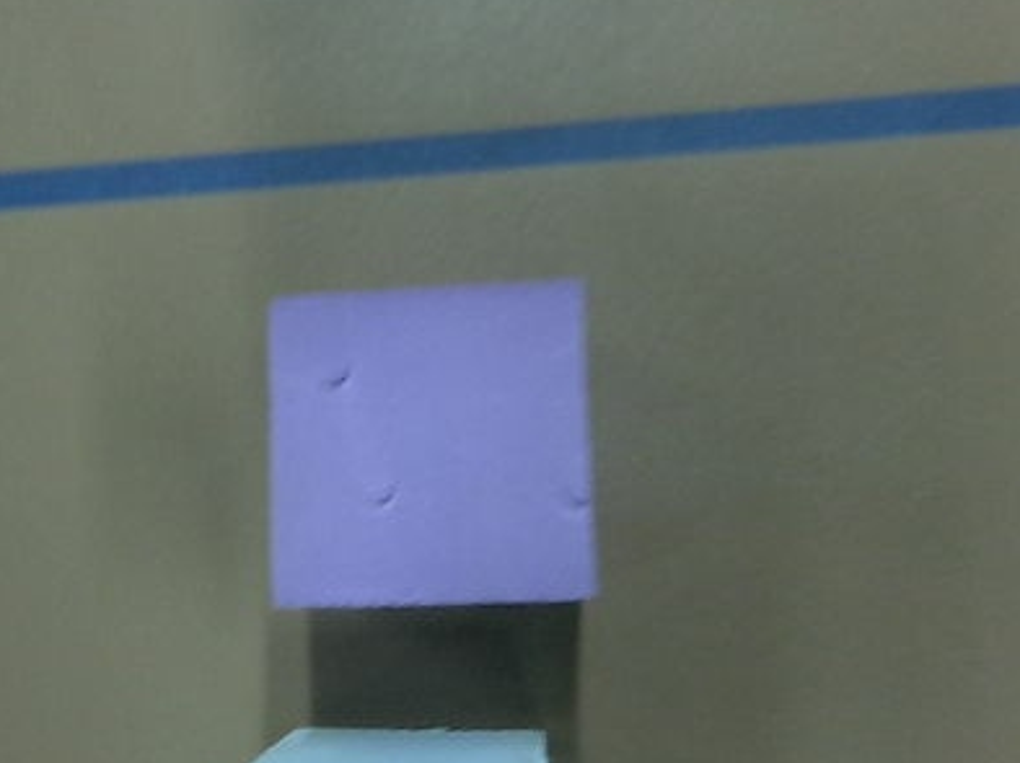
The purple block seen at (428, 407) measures 0.060 m across.
